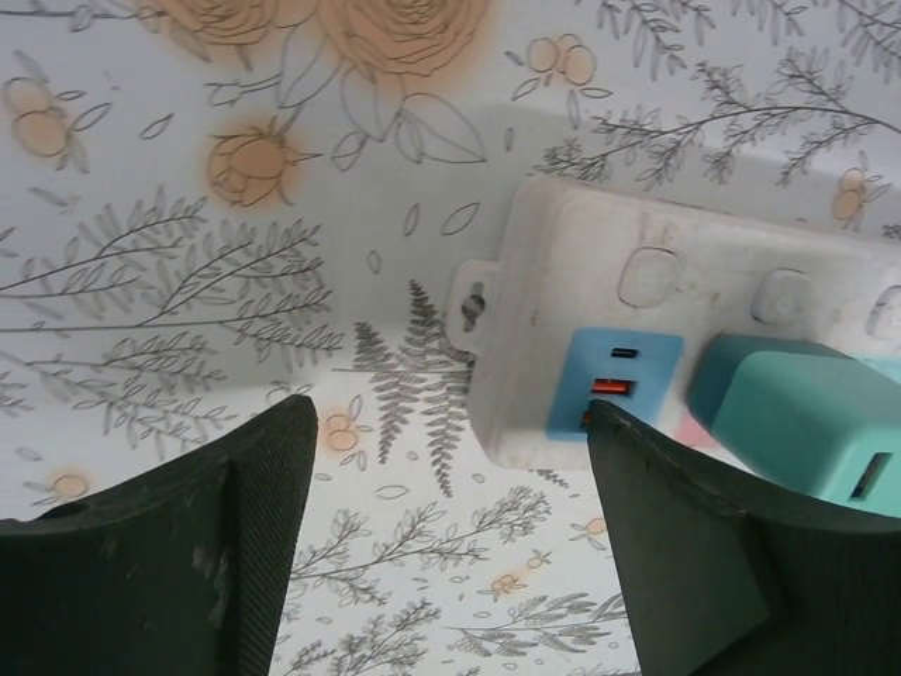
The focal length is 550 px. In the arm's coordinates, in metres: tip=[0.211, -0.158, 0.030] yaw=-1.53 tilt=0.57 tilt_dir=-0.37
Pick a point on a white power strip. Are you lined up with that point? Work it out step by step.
White power strip: pixel (593, 257)
Where the gripper would land: (432, 375)
Offset right in the picture ≈ 0.034 m
Offset up in the picture ≈ 0.042 m
Picture right, in the arm's axes = (cos(yaw), sin(yaw)) = (cos(-1.53), sin(-1.53)) = (0.041, -0.999)
Picture up, in the arm's axes = (-sin(yaw), cos(yaw)) = (0.999, 0.041)
Move = offset right × picture right + offset up × picture up = 0.034 × (0.041, -0.999) + 0.042 × (0.999, 0.041) = (0.043, -0.032) m
Target = tip + move = (0.211, -0.158) + (0.043, -0.032) = (0.254, -0.190) m
Distance to move = √(0.043² + (-0.032)²) = 0.054 m
Lined up (within 0.02 m)? 0.054 ≥ 0.02, so no
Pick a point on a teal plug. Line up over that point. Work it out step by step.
Teal plug: pixel (805, 414)
Where the gripper would land: (432, 375)
Offset right in the picture ≈ 0.069 m
Offset up in the picture ≈ 0.012 m (measured parallel to the ground, though from here the point appears below the landing spot)
Picture right, in the arm's axes = (cos(yaw), sin(yaw)) = (cos(-1.53), sin(-1.53)) = (0.041, -0.999)
Picture up, in the arm's axes = (-sin(yaw), cos(yaw)) = (0.999, 0.041)
Move = offset right × picture right + offset up × picture up = 0.069 × (0.041, -0.999) + 0.012 × (0.999, 0.041) = (0.015, -0.068) m
Target = tip + move = (0.211, -0.158) + (0.015, -0.068) = (0.226, -0.226) m
Distance to move = √(0.015² + (-0.068)²) = 0.070 m
Lined up to begin with (within 0.02 m)? 0.070 ≥ 0.02, so no
